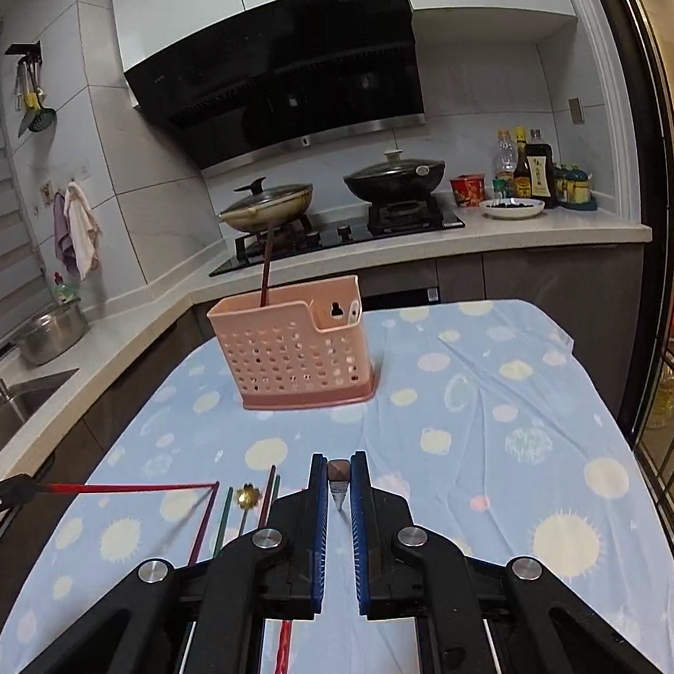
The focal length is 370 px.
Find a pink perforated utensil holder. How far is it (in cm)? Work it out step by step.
Position in the image: (296, 352)
Endpoints: (280, 287), (302, 408)
Size in the image = √((302 − 280)² + (408 − 287)²) = 123 px
Actual size ≈ 16.0 cm
Distance from the camera = focal length × actual size / size in the image = 370 × 16.0 / 123 = 48.1 cm
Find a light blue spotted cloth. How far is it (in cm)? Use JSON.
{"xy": [484, 422], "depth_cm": 38.5}
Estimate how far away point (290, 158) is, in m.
1.264
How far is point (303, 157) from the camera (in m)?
1.255
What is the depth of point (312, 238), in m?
1.004
